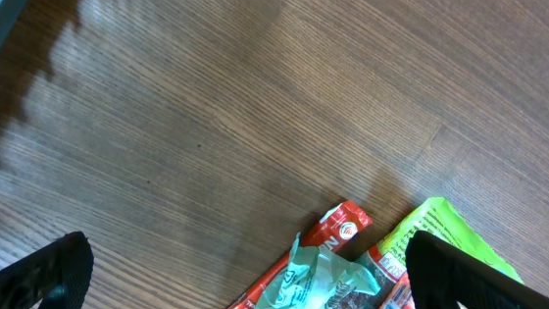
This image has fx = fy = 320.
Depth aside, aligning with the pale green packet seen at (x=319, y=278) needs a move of 1.8 in right and 4.3 in down.
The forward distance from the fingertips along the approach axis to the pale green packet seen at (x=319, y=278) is 3.2 in.
